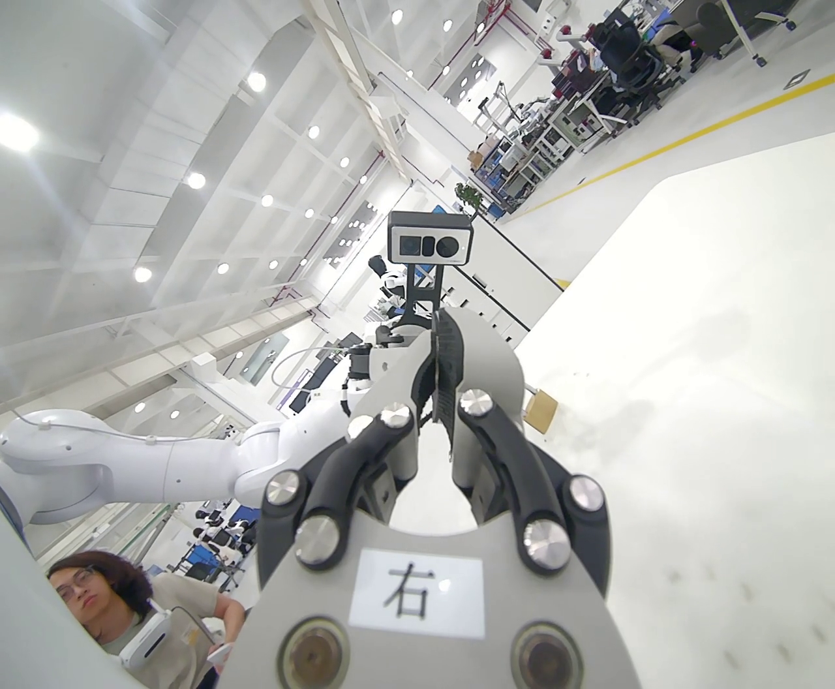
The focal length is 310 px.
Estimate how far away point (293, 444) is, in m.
0.432
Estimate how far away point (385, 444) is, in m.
0.086
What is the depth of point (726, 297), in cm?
26.8
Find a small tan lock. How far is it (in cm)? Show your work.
Position in the image: (540, 412)
Opposite edges: (532, 427), (549, 394)
Size in pixels = sqrt((549 - 532)^2 + (427 - 394)^2) = 37 px
Real size ≈ 4.6 cm
Depth = focal length * real size / size in pixels = 310 * 4.6 / 37 = 38.5 cm
